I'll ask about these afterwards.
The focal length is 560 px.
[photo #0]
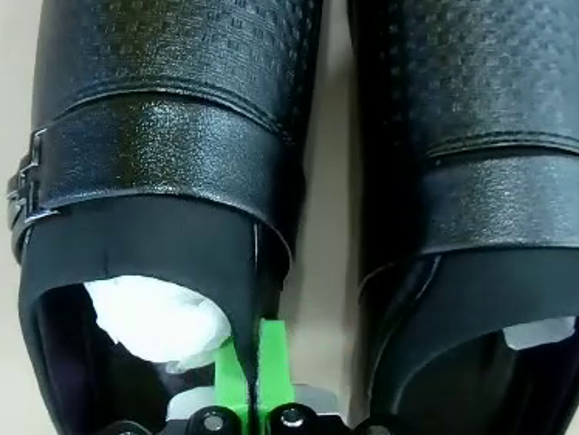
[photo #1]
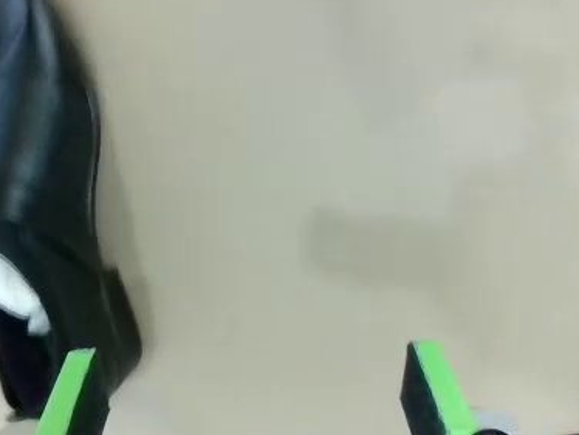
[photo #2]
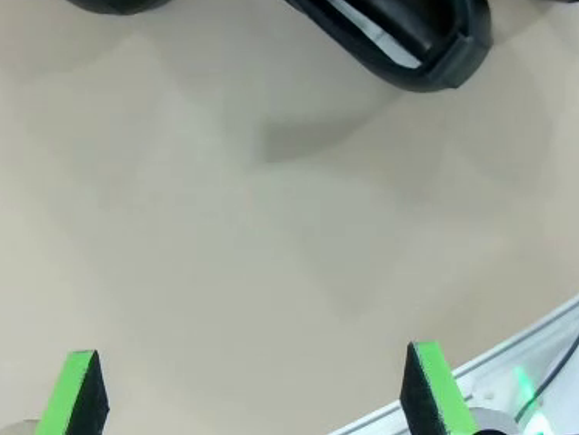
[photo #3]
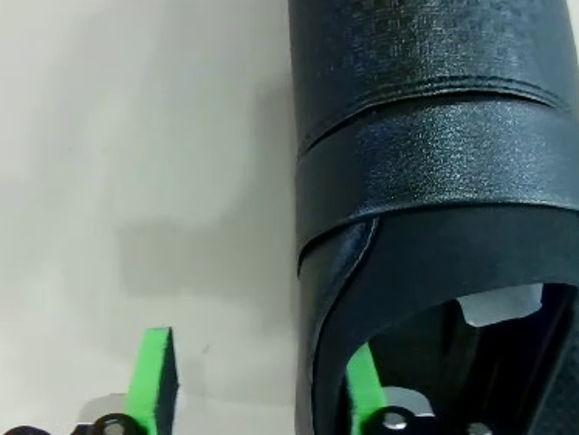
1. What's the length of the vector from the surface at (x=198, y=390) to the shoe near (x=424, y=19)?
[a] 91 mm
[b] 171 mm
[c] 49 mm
[b]
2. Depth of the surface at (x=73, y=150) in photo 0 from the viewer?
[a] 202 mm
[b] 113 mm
[b]
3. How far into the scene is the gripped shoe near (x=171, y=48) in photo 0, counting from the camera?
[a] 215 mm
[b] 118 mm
[b]
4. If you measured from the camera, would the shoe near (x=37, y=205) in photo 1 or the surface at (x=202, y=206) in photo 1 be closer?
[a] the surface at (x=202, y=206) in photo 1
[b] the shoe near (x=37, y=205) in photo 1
[b]
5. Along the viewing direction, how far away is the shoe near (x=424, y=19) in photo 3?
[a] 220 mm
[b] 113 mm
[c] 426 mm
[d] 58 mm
[b]
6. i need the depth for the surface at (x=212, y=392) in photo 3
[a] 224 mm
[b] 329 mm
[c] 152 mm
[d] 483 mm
[a]
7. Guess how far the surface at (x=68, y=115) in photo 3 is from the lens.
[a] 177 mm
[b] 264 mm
[a]
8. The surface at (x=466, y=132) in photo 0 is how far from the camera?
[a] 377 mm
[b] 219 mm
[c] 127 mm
[c]
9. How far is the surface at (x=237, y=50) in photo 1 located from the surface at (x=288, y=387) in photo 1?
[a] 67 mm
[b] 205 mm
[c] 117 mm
[b]
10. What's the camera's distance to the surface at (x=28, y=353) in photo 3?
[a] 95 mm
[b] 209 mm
[b]
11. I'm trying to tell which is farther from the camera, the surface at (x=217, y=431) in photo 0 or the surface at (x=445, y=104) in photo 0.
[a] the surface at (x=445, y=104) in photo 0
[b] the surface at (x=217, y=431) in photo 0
[a]
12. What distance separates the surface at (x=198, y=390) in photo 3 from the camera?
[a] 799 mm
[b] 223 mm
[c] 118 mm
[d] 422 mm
[b]
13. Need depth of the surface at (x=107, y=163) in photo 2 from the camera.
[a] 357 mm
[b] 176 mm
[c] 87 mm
[a]
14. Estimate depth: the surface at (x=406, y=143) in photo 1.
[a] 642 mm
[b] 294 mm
[b]
